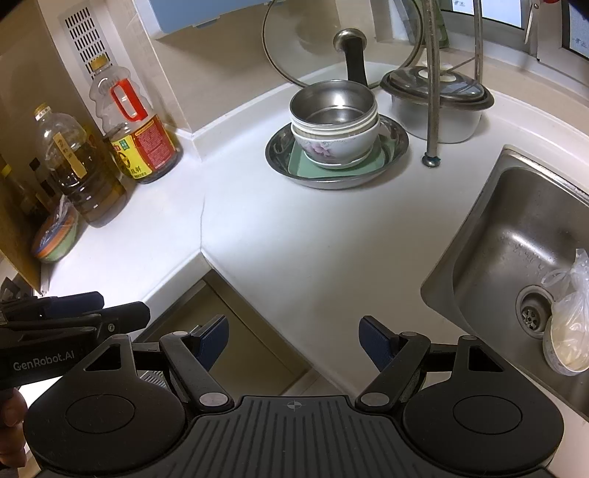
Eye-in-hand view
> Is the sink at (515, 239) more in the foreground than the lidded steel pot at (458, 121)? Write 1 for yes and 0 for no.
0
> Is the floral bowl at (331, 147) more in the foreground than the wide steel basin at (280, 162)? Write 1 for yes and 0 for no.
1
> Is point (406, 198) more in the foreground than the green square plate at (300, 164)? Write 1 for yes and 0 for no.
1
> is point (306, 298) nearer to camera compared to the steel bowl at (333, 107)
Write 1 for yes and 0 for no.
1
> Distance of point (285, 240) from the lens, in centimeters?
about 32.2 cm
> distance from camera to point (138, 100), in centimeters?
about 38.9 cm
